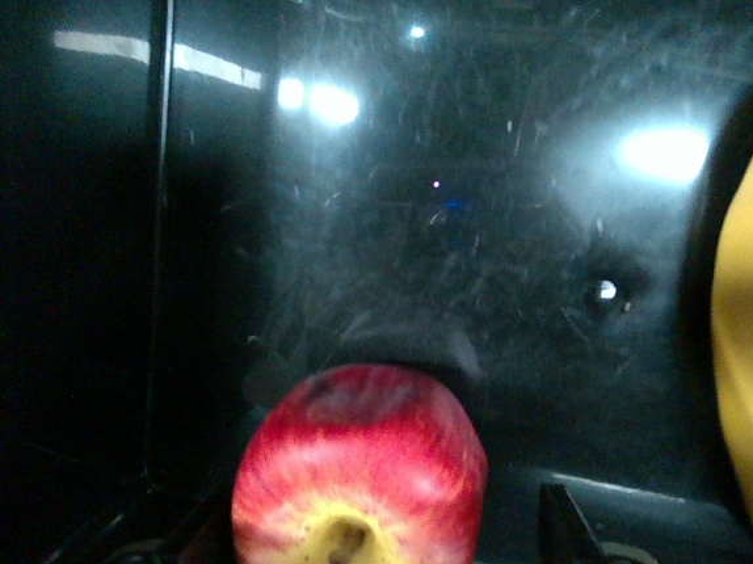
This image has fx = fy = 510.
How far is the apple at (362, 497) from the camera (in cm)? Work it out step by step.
Physical span ~ 6.2 cm
Edges: (232, 497), (482, 497)
Apparent span = 482 - 232 = 250 px
Distance = focal length * physical span / apparent span = 510 * 6.2 / 250 = 12.6 cm
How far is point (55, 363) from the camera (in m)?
0.159
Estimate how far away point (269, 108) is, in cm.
15.7
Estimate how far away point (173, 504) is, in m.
0.192
